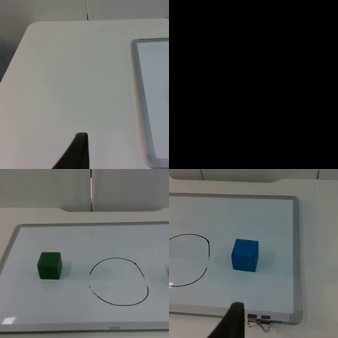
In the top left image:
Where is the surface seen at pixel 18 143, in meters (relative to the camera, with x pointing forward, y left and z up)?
(0.452, 0.136, -0.122)

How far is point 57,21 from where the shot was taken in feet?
2.567

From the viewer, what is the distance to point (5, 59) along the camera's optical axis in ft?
3.053

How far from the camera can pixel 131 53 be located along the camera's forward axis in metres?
0.621

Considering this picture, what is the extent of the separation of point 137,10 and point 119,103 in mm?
382

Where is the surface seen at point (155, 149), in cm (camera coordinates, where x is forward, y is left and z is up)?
(41.3, -13.7, -12.5)

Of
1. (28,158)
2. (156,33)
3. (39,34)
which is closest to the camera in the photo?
(28,158)

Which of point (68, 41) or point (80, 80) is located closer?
point (80, 80)

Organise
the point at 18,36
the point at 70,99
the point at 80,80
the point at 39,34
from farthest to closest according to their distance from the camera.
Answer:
the point at 18,36 → the point at 39,34 → the point at 80,80 → the point at 70,99

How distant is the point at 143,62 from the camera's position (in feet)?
1.928

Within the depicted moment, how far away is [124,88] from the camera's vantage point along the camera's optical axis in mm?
530

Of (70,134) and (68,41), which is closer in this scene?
(70,134)

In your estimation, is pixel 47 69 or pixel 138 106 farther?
pixel 47 69

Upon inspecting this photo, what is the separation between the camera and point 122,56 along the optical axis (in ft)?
2.016

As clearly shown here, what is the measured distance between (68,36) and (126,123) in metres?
0.377

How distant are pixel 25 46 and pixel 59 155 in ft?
1.292

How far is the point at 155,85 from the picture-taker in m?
0.526

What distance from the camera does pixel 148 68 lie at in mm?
570

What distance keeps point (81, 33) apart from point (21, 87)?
0.275 m

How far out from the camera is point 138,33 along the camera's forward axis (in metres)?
0.687

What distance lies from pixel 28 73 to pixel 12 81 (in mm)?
46

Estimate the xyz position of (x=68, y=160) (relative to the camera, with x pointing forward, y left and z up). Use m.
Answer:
(0.088, 0.006, -0.031)

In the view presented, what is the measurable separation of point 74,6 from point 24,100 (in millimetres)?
379
